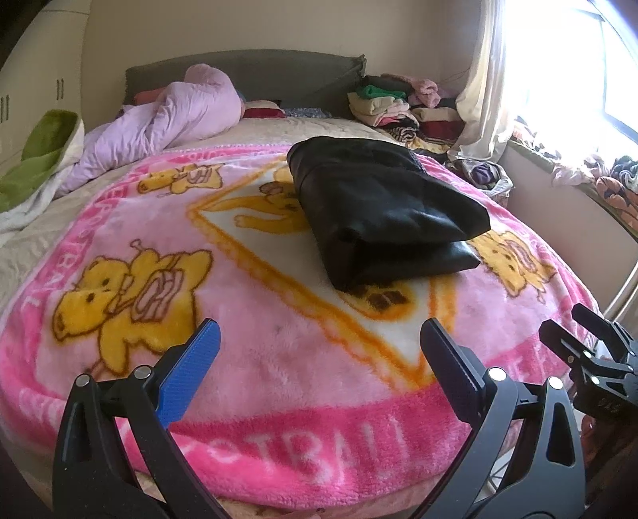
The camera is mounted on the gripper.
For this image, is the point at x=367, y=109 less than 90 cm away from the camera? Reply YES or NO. NO
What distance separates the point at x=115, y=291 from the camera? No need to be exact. The camera is 20 cm from the point at x=115, y=291.
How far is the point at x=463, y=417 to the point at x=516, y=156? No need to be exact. Roughly 211 cm.
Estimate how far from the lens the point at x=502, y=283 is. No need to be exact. Depth: 28 cm.
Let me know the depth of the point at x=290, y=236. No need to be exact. Depth: 32 cm.
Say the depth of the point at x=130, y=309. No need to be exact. 19 cm from the camera.
